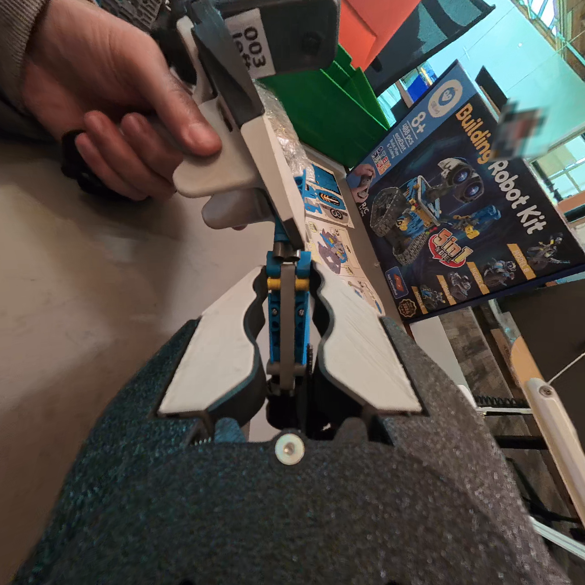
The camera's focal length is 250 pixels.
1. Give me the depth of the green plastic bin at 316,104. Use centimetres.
I'd estimate 38.2 centimetres.
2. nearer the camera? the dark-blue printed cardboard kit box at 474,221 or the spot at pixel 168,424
That would be the spot at pixel 168,424.
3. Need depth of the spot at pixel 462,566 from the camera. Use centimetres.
Its depth is about 3.8 centimetres.
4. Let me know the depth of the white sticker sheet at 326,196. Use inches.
About 16.8 inches.
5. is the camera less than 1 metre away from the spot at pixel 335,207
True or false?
True.
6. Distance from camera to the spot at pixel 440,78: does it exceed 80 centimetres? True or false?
False.
